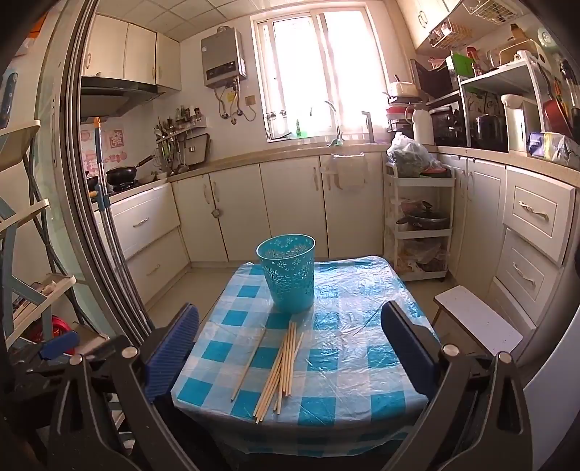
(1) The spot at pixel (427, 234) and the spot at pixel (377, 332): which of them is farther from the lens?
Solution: spot at pixel (427, 234)
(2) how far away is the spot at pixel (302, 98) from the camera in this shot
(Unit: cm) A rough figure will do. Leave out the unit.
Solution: 163
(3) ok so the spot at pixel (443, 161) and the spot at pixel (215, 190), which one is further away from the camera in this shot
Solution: spot at pixel (215, 190)
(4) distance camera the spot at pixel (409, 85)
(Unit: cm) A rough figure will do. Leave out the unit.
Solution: 113
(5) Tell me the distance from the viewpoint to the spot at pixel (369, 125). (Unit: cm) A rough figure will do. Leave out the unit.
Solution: 145
